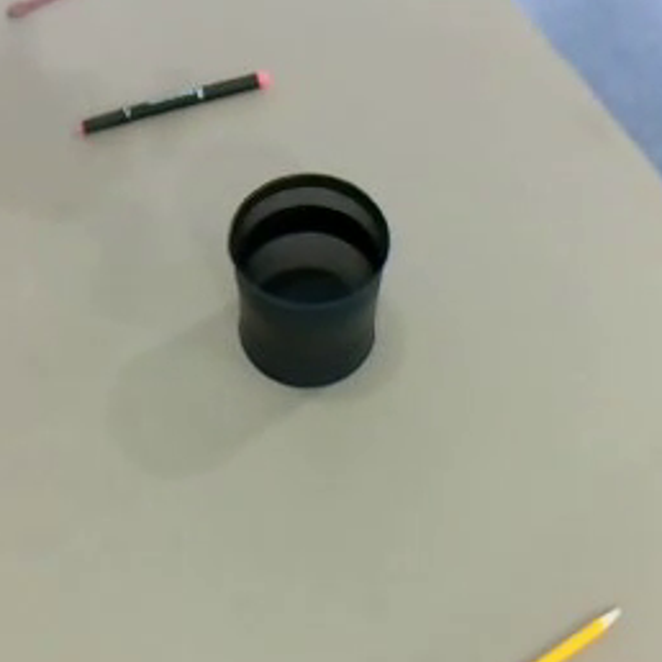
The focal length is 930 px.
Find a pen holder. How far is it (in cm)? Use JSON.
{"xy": [306, 234], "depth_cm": 51.7}
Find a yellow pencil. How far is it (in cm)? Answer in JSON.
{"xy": [599, 627], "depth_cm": 48.4}
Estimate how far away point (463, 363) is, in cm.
54.7
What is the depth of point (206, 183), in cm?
59.8
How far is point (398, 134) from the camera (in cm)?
60.8
